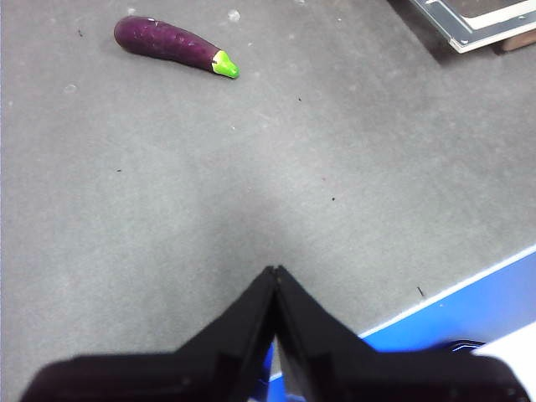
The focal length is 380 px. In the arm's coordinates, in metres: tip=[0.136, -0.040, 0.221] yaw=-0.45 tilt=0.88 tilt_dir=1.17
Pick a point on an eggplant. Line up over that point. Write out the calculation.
Eggplant: pixel (174, 43)
Where the gripper would land: (295, 370)
Gap right in the picture ≈ -0.128 m
Gap up in the picture ≈ 0.349 m
Picture right, in the arm's axes = (cos(yaw), sin(yaw)) = (cos(-0.45), sin(-0.45)) = (0.900, -0.435)
Picture up, in the arm's axes = (-sin(yaw), cos(yaw)) = (0.435, 0.900)
Move = gap right * picture right + gap up * picture up = -0.128 * (0.900, -0.435) + 0.349 * (0.435, 0.900) = (0.037, 0.370) m
New position = tip + move = (0.136, -0.040) + (0.037, 0.370) = (0.173, 0.330) m
Length of the move = sqrt(0.037^2 + 0.370^2) = 0.372 m
Lined up to begin with (within 0.02 m)? 0.372 >= 0.02, so no
